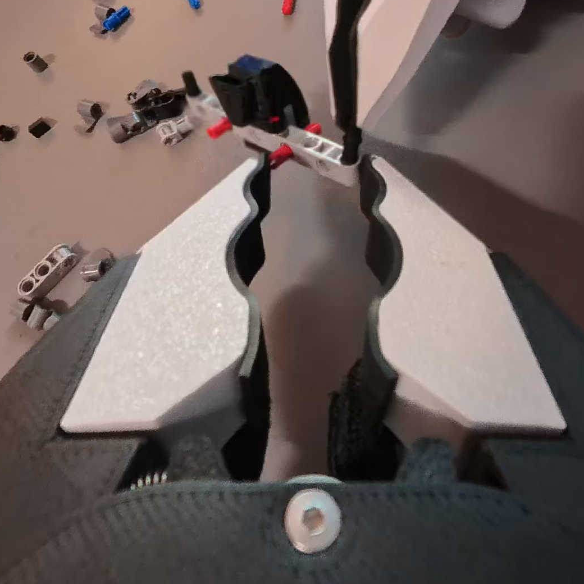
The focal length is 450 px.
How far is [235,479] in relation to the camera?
16.2cm

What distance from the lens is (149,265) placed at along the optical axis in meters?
0.092

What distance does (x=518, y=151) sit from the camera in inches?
6.48

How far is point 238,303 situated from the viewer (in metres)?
0.084

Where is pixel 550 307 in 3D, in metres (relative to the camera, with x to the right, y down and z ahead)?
(0.046, 0.002, 0.080)

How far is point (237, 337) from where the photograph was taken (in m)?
0.079

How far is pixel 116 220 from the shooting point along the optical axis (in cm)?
19.1

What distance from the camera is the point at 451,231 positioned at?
0.097m

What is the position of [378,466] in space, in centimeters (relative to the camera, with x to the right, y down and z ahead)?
(2.6, 5.0, 14.7)

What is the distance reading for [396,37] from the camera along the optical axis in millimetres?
107

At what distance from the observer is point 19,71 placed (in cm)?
22.1

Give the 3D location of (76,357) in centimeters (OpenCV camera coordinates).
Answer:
(-3.4, 0.9, 7.7)
